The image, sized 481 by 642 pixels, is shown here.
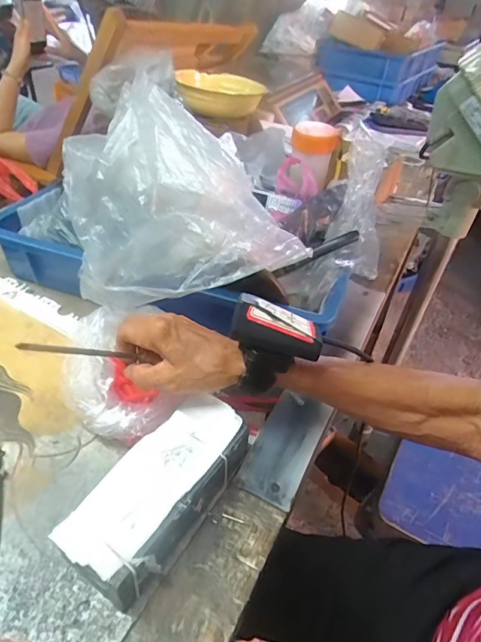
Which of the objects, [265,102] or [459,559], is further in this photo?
[265,102]

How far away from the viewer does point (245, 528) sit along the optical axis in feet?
1.129

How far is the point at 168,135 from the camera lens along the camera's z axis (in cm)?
39.1

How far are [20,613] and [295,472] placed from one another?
0.734 feet

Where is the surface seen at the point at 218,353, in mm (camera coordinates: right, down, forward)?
(-17, 26, 344)

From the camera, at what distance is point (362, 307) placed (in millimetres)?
558

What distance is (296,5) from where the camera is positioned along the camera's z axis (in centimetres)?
120.9

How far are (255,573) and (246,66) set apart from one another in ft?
4.084

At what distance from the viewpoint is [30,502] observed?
346mm

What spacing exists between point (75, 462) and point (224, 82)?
84.1cm

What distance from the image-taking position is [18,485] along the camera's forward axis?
1.164 feet

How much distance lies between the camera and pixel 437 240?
70.1 cm

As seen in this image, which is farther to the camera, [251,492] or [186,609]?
[251,492]

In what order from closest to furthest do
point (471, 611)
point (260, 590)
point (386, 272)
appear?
point (471, 611) → point (260, 590) → point (386, 272)

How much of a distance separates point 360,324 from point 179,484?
0.974 feet

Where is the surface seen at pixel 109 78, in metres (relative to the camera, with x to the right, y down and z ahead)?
(-0.222, -0.412, 0.731)

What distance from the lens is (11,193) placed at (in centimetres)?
87.8

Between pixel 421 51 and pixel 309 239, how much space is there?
3.729ft

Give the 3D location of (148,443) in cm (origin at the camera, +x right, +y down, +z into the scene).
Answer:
(-7.2, 9.7, 34.1)

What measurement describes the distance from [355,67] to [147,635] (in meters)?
1.406

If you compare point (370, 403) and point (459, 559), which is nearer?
point (370, 403)

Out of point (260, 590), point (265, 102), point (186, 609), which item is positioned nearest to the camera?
point (186, 609)

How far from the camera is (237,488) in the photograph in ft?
1.210
